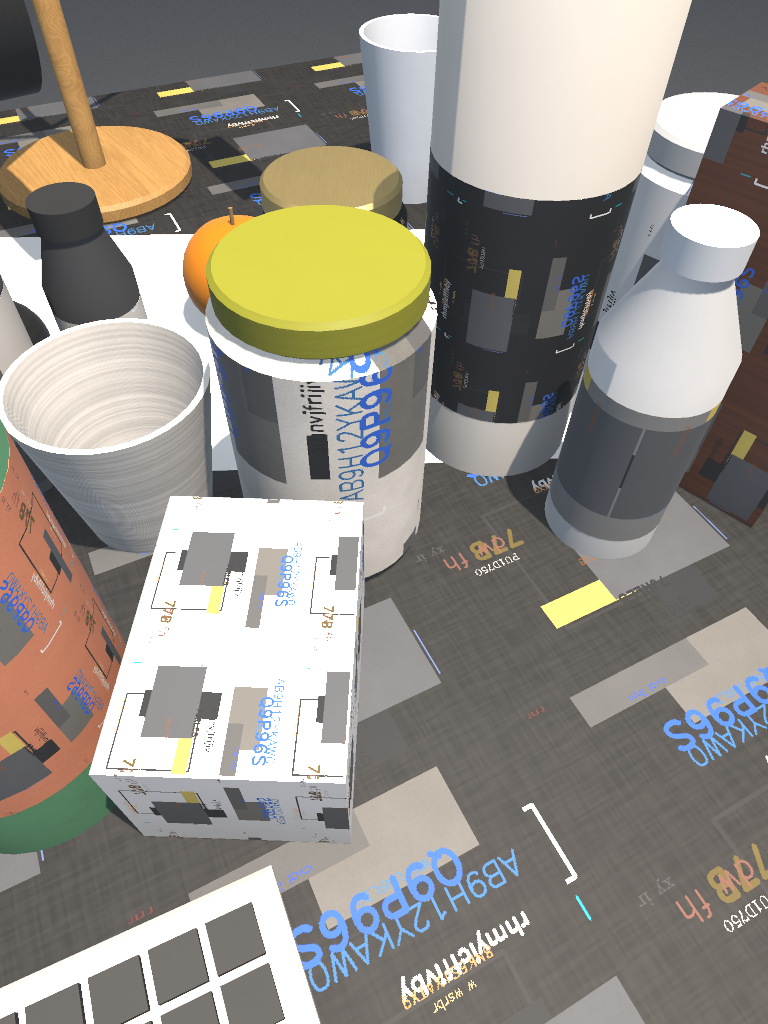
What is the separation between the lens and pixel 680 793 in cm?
27.9

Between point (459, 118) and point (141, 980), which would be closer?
point (141, 980)

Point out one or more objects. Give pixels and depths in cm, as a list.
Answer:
- jar [327, 363]: 23.7 cm
- bottle [652, 386]: 26.8 cm

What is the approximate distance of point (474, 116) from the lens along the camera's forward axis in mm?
254

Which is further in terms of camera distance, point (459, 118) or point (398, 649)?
point (398, 649)

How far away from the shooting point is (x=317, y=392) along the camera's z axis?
0.241 m

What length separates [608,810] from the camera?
0.274 m

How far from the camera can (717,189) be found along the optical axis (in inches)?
11.12

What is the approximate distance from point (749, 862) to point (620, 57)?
0.947 feet

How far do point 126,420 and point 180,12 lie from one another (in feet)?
10.381

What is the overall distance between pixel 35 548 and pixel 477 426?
0.228 metres

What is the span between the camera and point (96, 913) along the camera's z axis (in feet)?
0.818

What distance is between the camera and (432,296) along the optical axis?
0.268 meters

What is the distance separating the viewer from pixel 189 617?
0.247m

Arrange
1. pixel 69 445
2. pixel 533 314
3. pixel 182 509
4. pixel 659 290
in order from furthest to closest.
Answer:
pixel 69 445
pixel 533 314
pixel 182 509
pixel 659 290

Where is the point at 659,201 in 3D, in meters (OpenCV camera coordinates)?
(0.132, -0.149, 0.336)

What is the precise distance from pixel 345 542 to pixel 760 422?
206 millimetres

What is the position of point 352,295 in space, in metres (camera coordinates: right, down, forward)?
(-0.011, -0.073, 0.235)
